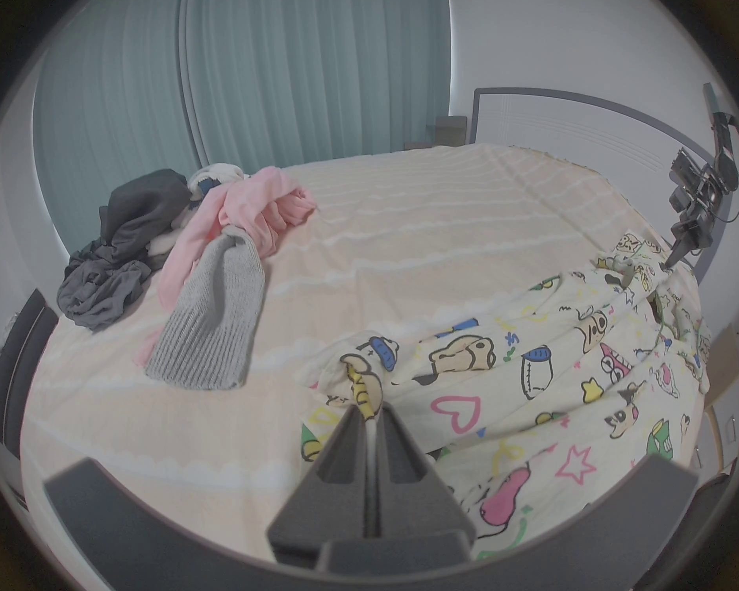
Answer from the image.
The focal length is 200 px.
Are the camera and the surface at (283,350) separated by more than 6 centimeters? Yes
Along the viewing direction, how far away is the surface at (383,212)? 31.9 centimeters.
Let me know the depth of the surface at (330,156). Approximately 118.8 centimeters.
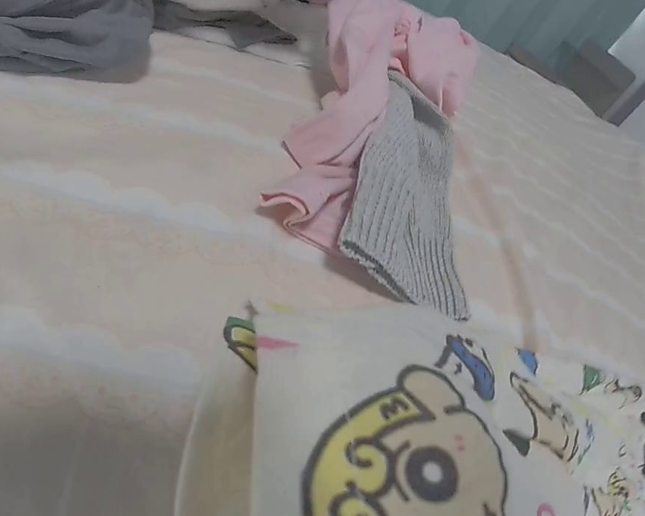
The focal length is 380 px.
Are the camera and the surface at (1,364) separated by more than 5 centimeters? Yes
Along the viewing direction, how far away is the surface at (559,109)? 93.4 centimeters.
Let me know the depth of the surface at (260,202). Approximately 18.7 centimeters.
